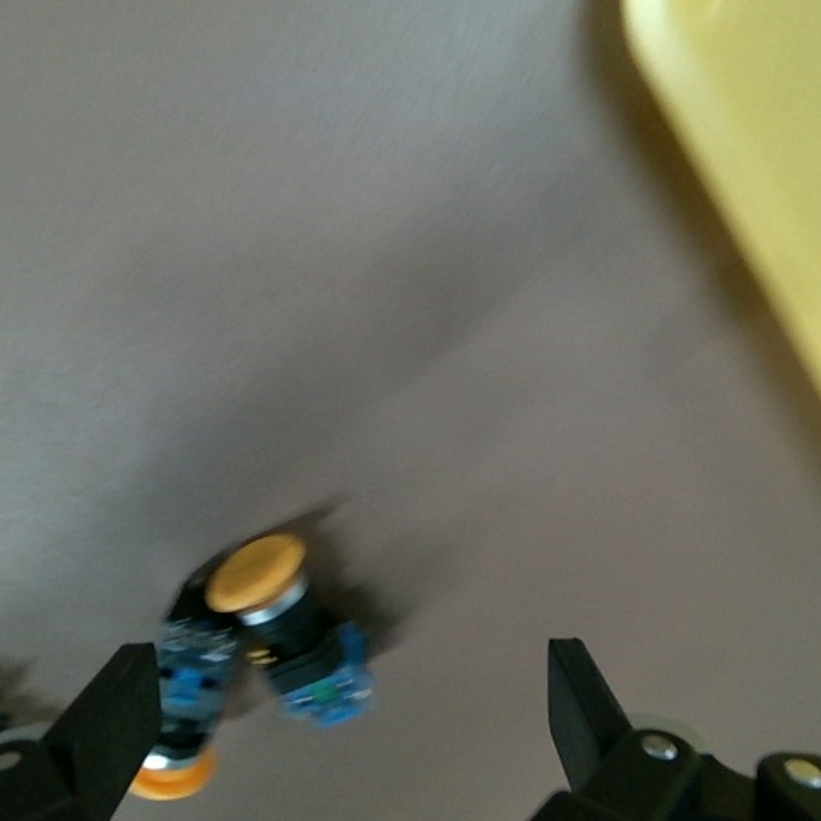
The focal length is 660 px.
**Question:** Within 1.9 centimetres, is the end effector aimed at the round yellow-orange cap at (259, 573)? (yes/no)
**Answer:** no

